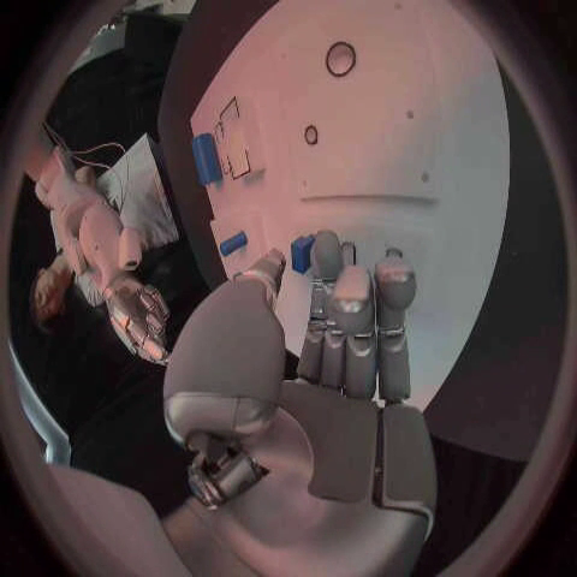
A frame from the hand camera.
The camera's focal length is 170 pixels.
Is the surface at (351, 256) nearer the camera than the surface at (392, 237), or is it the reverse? The surface at (392, 237)
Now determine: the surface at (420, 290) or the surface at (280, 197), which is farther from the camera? The surface at (280, 197)
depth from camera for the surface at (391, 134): 0.073 m
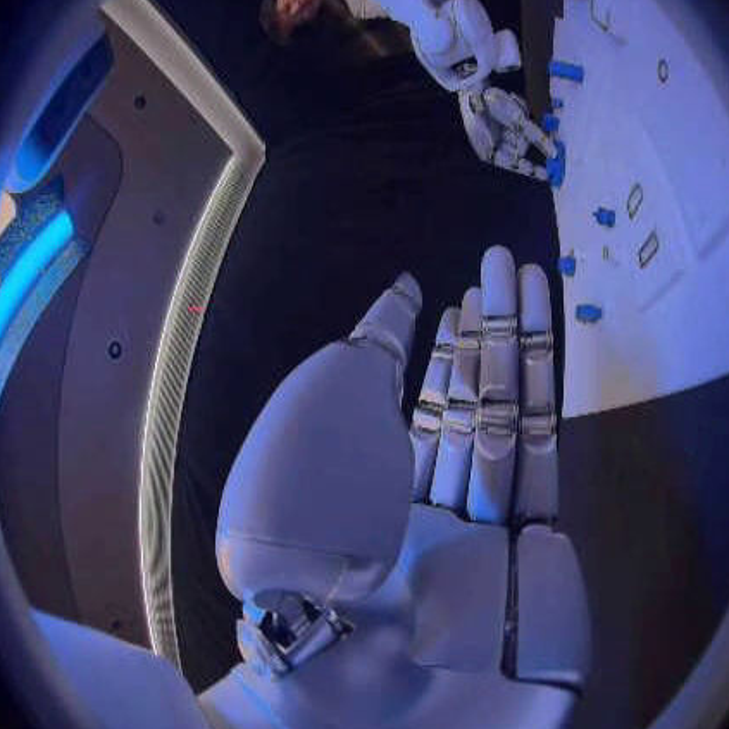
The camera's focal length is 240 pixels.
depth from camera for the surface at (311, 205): 0.984 m
